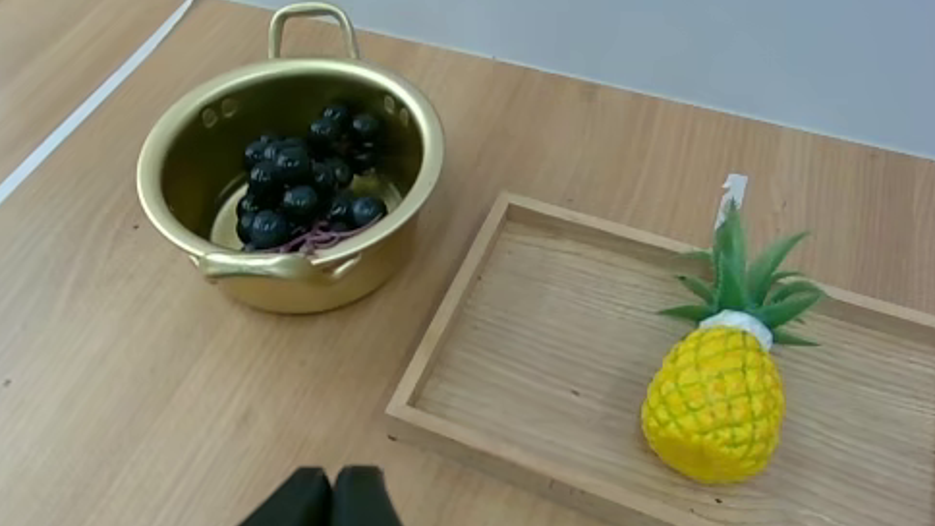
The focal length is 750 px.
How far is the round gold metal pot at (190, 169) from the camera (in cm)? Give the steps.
Real span ≈ 16.1 cm
Edge pixels: (212, 80), (395, 272)
Span in pixels = √((395 - 212)² + (272 - 80)²) = 265 px
Depth = focal length · real span / span in pixels = 750 · 16.1 / 265 = 45.6 cm
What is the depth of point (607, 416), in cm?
37.1
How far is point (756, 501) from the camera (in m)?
0.34
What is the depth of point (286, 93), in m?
0.46
